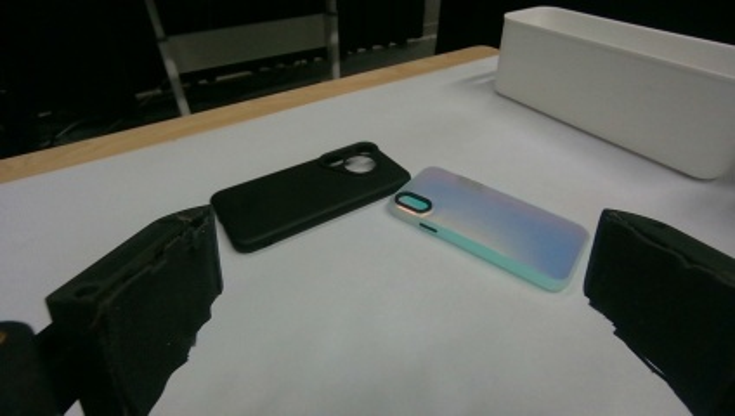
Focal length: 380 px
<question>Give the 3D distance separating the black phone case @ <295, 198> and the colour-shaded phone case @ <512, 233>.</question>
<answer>Approximately 174 mm.</answer>
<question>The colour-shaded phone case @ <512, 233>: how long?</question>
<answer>Approximately 142 mm.</answer>
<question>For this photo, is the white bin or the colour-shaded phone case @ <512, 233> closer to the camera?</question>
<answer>The colour-shaded phone case.</answer>
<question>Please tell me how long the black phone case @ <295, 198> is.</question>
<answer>Approximately 159 mm.</answer>
